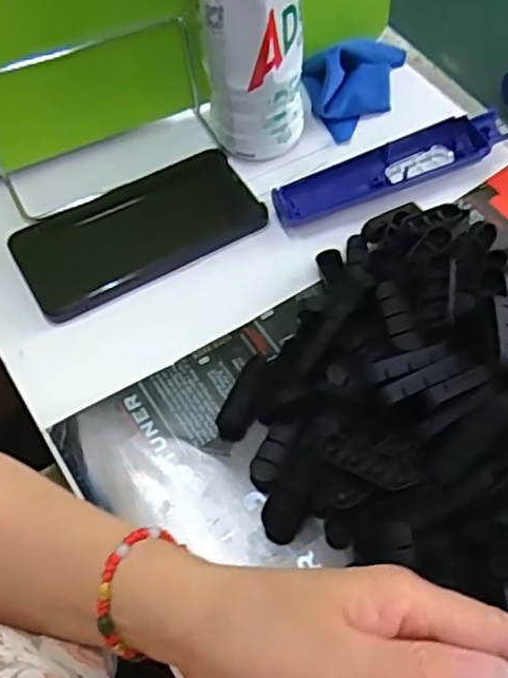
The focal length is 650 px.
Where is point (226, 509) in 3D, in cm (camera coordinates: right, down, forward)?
(-1.5, 9.1, 34.3)

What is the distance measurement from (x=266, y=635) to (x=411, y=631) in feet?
0.164

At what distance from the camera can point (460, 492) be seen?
292 mm

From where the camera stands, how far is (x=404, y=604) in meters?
0.215

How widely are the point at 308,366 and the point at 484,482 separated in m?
0.109

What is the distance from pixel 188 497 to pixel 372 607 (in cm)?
15.3

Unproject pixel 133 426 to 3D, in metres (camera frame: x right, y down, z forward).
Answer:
(-0.068, 0.050, 0.371)

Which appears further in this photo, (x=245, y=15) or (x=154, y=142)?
(x=154, y=142)

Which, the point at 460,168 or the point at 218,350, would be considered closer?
the point at 218,350

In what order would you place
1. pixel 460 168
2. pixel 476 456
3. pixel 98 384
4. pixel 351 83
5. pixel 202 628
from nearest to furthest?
pixel 202 628, pixel 476 456, pixel 98 384, pixel 460 168, pixel 351 83

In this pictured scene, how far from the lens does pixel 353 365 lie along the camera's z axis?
1.116 feet

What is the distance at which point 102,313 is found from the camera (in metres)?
0.423

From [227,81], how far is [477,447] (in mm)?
281

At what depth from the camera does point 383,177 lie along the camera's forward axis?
0.458 meters

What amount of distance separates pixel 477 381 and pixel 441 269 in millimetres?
66

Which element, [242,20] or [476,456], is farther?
[242,20]

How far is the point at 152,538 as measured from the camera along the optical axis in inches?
10.57

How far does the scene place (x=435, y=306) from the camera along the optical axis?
1.081ft

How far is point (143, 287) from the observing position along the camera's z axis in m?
0.429

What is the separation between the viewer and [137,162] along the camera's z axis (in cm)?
46.7

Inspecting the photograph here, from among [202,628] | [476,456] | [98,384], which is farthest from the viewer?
[98,384]

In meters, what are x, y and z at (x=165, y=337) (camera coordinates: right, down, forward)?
(-0.053, 0.000, 0.406)

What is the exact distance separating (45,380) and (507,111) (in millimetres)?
401
